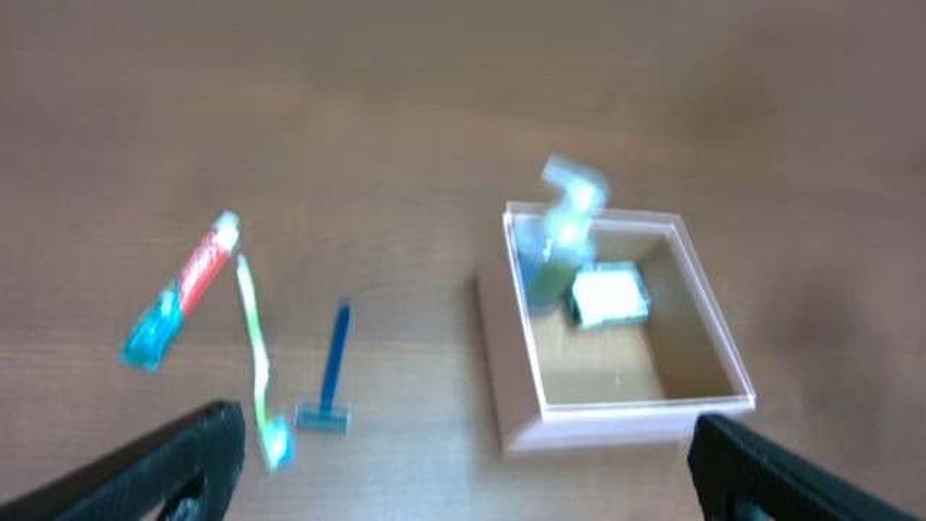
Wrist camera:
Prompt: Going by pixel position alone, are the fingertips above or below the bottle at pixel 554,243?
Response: In the picture, the fingertips are below the bottle at pixel 554,243.

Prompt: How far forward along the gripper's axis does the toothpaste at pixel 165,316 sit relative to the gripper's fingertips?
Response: Moving straight along its axis, the tool tip reaches the level of the toothpaste at pixel 165,316 after 26.3 cm.

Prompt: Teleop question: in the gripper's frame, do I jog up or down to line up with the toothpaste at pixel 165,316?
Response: In the gripper's frame, the vertical direction toward the toothpaste at pixel 165,316 is down.

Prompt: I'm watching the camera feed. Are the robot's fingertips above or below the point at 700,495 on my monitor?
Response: In the photo, the robot's fingertips are above the point at 700,495.

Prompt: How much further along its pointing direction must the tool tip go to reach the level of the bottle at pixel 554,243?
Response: To be level with the bottle at pixel 554,243, the gripper must still advance 29.9 cm.

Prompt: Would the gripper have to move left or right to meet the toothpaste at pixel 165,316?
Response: From the hand's current position, the toothpaste at pixel 165,316 is to the left.

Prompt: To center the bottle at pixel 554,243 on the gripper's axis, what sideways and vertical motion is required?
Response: Aligning the claw with the bottle at pixel 554,243 in the gripper's own frame takes 7.7 cm right and 9.1 cm down.

